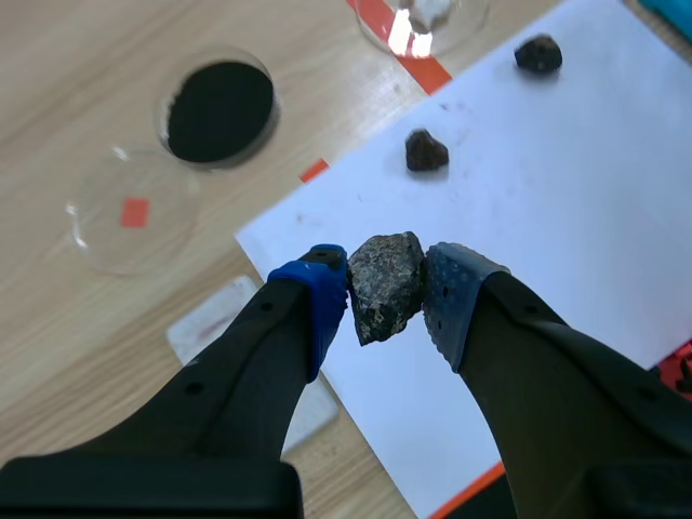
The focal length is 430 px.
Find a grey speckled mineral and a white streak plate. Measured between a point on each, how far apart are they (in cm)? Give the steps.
Grey speckled mineral: pixel (385, 279), depth ≈ 13.6 cm
White streak plate: pixel (212, 318), depth ≈ 25.8 cm
Gap across the image ≈ 9.8 cm
Depth gap = 25.8 - 13.6 = 12.2 cm
Distance = √(gap across the image² + depth gap²) = √(9.8² + 12.2²) = 15.6 cm
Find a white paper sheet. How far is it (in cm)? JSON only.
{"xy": [541, 204], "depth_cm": 25.7}
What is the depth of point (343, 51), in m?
0.296
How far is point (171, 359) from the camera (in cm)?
26.6
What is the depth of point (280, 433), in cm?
10.6
